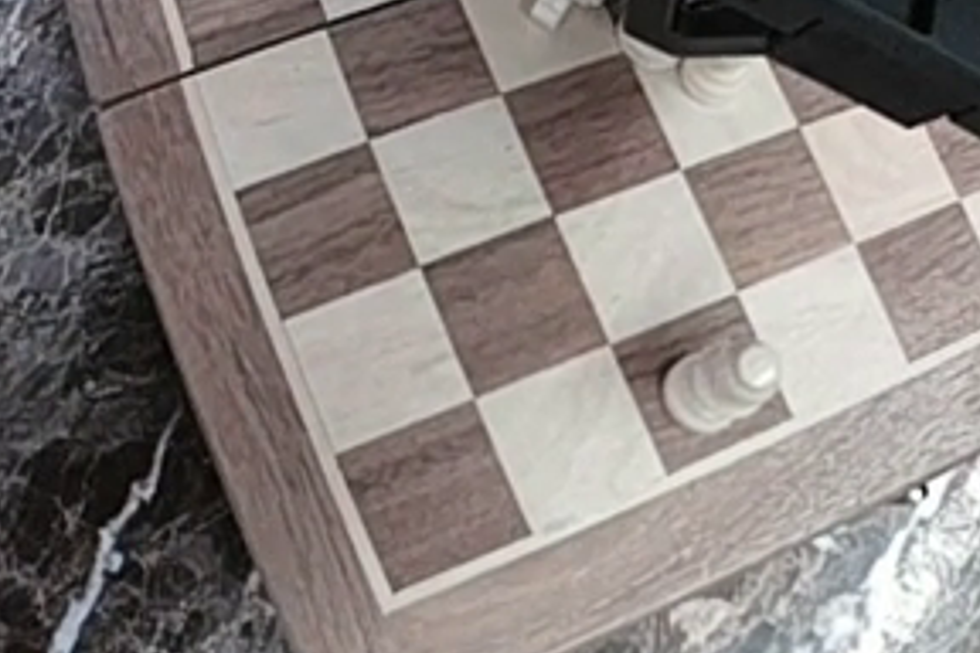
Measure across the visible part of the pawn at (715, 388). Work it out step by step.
Actual size ~ 2.5 cm
Edges: (669, 406), (778, 365)
Apparent size = sqrt((778 - 669)**2 + (406 - 365)**2) = 116 px
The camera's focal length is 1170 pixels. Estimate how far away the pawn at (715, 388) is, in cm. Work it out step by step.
Depth = focal length * actual size / apparent size = 1170 * 2.5 / 116 = 25.2 cm
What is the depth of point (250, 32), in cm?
24.2
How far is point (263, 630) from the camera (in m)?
0.237
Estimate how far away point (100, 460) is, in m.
0.238
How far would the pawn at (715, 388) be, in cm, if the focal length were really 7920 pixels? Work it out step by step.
Depth = focal length * actual size / apparent size = 7920 * 2.5 / 116 = 170.7 cm
